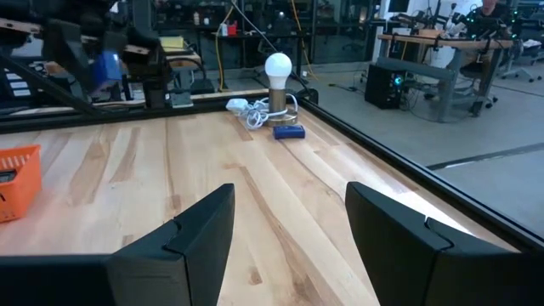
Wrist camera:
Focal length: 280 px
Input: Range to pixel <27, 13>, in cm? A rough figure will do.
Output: ~29 cm
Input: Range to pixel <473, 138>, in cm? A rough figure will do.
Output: ~260 cm
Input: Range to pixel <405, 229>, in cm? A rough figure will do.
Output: ~7 cm
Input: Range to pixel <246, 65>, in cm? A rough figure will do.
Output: ~456 cm
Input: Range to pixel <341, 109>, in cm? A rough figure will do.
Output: ~335 cm
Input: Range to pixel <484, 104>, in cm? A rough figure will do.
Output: ~338 cm
